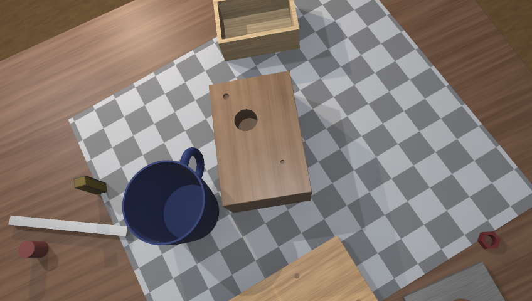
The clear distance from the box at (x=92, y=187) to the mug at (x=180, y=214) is 3.2 inches.
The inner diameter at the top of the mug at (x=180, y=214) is 3.3 inches.
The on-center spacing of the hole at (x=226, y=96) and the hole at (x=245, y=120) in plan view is 1.6 inches.
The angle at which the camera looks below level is 73°.
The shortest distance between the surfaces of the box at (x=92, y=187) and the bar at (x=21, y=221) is 1.5 inches.
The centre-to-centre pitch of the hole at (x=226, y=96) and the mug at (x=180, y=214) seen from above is 5.6 inches.
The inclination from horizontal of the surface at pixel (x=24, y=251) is 0°.
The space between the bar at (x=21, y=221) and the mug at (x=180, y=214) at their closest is 1.8 inches.
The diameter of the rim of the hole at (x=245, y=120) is 1.1 inches.
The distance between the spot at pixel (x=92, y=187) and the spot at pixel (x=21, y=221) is 4.7 inches.
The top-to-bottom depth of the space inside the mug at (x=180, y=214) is 3.8 inches.
